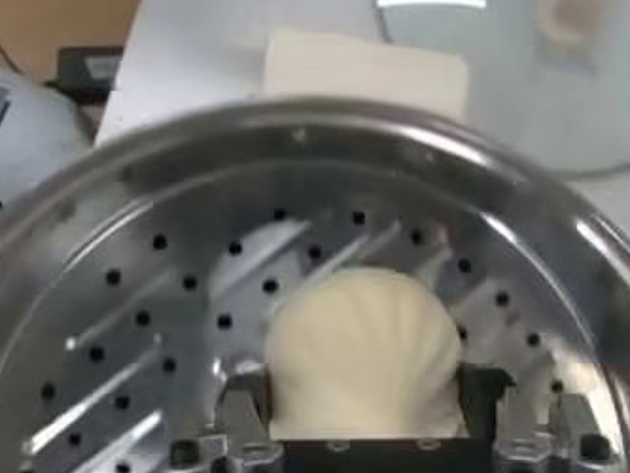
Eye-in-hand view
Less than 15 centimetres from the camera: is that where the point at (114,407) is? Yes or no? no
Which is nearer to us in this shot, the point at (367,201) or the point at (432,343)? the point at (432,343)
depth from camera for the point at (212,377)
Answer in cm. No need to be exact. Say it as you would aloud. twenty-eight centimetres
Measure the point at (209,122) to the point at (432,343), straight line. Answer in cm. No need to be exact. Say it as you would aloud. thirteen centimetres
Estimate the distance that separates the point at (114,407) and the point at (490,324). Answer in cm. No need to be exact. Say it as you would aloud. sixteen centimetres
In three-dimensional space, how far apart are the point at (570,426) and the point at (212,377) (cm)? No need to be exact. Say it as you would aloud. sixteen centimetres
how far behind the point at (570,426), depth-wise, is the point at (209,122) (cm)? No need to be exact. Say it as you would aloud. nine centimetres
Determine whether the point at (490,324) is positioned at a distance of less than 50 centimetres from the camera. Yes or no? yes
